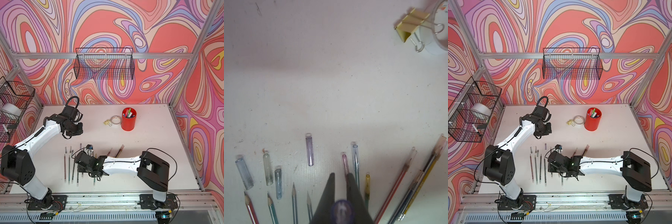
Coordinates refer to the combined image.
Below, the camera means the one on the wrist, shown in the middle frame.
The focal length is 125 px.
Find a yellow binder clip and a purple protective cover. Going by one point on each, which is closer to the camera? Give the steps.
Yellow binder clip: pixel (410, 25), depth ≈ 22.2 cm
Purple protective cover: pixel (342, 211), depth ≈ 6.6 cm
Comparison: 6.6 < 22.2
Answer: purple protective cover
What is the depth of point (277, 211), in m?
0.219
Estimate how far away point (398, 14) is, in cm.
23.3
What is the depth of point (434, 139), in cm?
28.7
